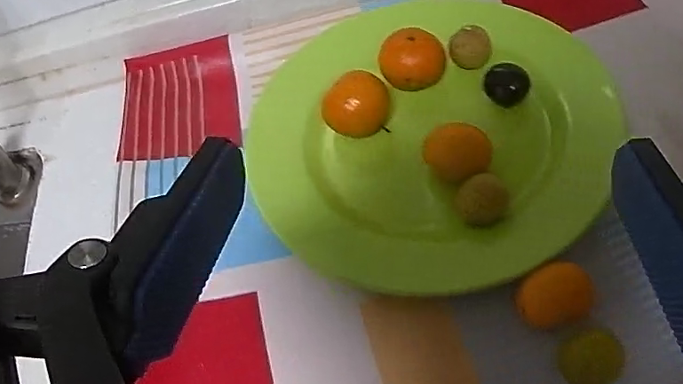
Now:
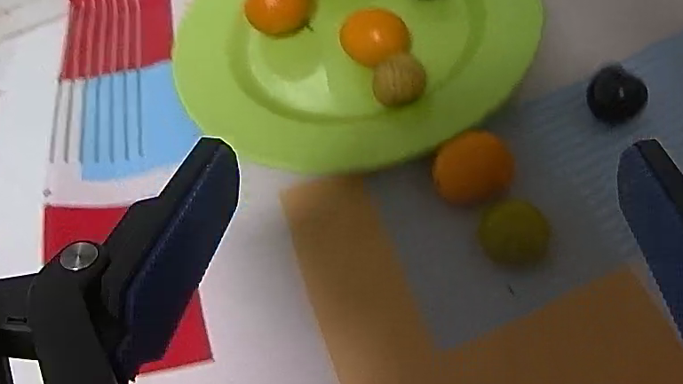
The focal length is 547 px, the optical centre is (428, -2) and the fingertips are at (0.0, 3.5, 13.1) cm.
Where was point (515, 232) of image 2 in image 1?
[591, 355]
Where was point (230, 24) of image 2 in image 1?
[304, 121]
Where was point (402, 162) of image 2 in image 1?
[488, 288]
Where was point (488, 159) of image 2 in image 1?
[570, 287]
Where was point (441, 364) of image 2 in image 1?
out of view
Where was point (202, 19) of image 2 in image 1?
[275, 112]
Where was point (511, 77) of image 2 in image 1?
[592, 203]
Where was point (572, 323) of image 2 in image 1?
out of view
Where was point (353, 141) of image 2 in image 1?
[436, 260]
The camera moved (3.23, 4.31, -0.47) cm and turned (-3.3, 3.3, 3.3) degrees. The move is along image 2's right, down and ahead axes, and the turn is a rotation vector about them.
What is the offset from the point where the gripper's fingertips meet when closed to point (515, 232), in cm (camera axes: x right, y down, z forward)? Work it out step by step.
In image 1: (591, 355)
Lens distortion: too large to triangulate
Depth by eye ≈ 19.6 cm
Right of the camera ≈ 3.4 cm
Down from the camera ≈ 9.1 cm
From the fingertips = (right, down, depth) - fingertips = (3.4, 9.1, 19.6) - (0.0, 3.5, 13.1) = (3.4, 5.6, 6.5) cm
Would closing now pinch that exact spot? no
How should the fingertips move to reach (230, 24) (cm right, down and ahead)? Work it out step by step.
In image 1: (304, 121)
Lens distortion: small
With the camera's turn undone = (304, 121) rotated by (3.3, -3.3, -3.3) degrees = (279, 98)
Parallax in y = 98 - 24 = 74 px
Pixels from centre = 98 - (-2) = 100 px
Depth = (focal length × move down - pixels from centre × move ahead) / parallax = (547 × 4.31 - 100 × (-0.47)) / 74 = (2357.57 - (-47)) / 74 = 2404.57 / 74 = 32.5 cm
Right of the camera ≈ -12.3 cm
Down from the camera ≈ 1.6 cm
From the fingertips = (right, down, depth) - fingertips = (-12.3, 1.6, 32.5) - (0.0, 3.5, 13.1) = (-12.3, -1.9, 19.4) cm
Would closing now pinch that exact spot? no
